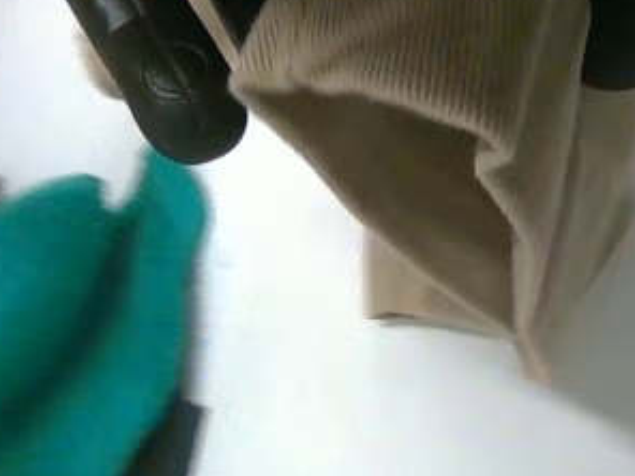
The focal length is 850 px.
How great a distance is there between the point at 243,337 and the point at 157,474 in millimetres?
60

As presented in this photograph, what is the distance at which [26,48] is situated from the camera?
1.929ft

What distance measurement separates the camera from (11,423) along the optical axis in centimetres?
32.5

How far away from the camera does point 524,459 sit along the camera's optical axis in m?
0.25

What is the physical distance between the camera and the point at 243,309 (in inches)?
13.85

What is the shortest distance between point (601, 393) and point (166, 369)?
0.18m

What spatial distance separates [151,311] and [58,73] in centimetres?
24.3

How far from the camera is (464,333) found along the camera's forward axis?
271 millimetres

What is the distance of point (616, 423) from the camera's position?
0.23 metres

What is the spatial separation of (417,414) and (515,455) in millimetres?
39

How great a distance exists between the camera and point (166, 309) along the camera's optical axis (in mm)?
357

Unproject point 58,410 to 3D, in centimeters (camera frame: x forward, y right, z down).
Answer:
(33.5, -9.5, 6.3)

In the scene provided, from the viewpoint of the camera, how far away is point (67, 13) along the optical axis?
554 millimetres

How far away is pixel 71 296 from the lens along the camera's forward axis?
0.36 metres

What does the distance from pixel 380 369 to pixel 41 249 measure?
0.511 feet

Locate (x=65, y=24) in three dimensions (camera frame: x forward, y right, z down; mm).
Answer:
(553, -162, -139)

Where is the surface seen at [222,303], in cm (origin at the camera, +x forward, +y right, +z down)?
(36.2, -3.9, 2.6)
